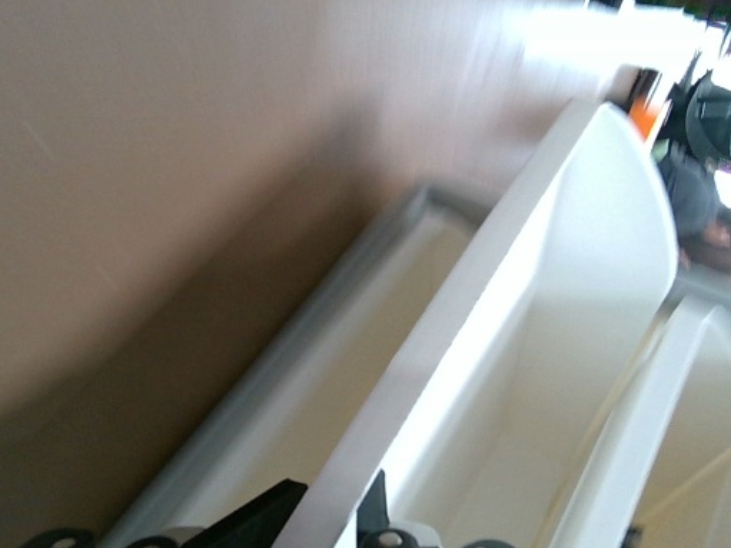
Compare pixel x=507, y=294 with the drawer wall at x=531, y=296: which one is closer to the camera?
pixel x=507, y=294
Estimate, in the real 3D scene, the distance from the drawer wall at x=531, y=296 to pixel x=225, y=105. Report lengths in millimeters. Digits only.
170
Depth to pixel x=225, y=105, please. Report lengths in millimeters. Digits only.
169
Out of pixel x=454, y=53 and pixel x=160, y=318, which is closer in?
pixel x=160, y=318
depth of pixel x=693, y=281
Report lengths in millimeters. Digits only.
254
